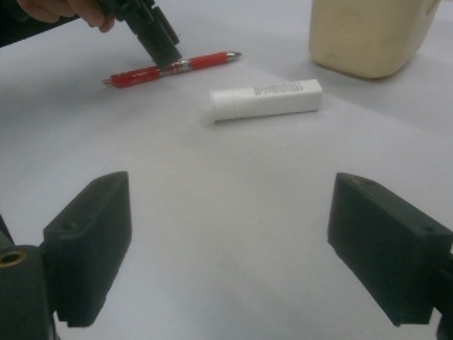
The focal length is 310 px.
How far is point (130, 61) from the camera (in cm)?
35.7
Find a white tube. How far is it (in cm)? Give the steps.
Location: (293, 97)
Edges: (213, 106), (322, 94)
Size in the image = sqrt((322 - 213)^2 + (106 - 94)^2) = 110 px
Actual size: about 8.6 cm
Depth = focal length * actual size / size in the image = 310 * 8.6 / 110 = 24.2 cm
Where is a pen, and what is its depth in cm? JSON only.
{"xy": [140, 75], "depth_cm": 31.8}
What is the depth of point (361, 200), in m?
0.084
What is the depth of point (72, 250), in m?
0.066
